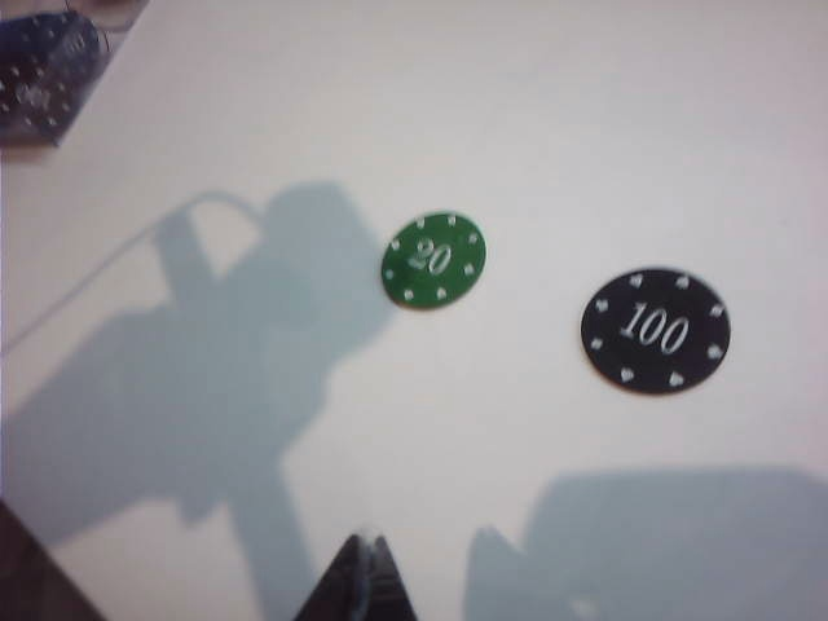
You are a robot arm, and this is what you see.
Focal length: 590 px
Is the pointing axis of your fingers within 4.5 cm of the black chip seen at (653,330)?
no

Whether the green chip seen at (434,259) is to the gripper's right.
yes

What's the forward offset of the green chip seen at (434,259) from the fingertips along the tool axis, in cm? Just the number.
12

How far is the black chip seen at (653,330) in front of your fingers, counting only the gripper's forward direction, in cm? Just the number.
8

